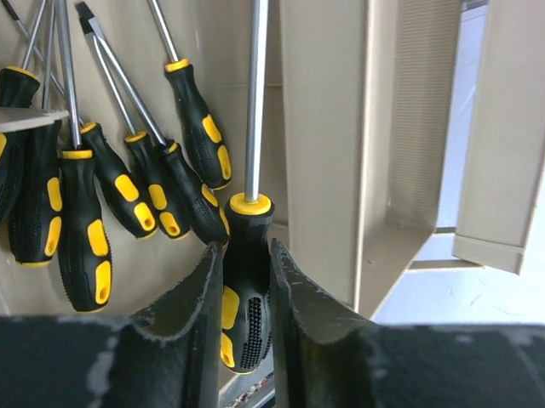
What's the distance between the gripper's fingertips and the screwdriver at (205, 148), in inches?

5.8 in

